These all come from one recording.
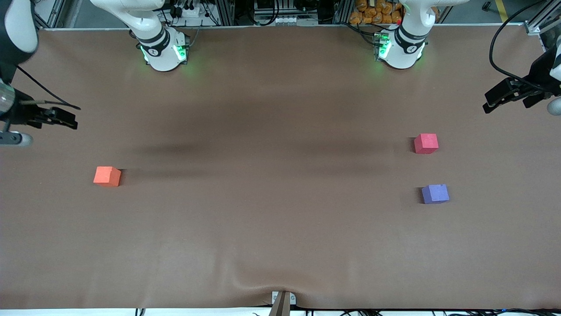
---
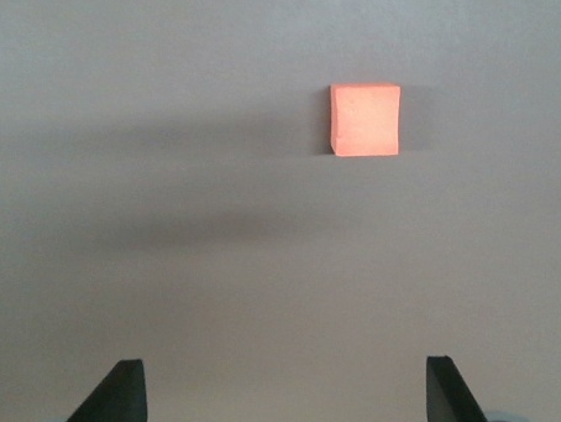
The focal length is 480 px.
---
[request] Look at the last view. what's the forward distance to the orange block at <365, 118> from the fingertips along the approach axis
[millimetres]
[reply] 292 mm
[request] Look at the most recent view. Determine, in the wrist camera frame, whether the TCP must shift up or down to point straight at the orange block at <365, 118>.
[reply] Up
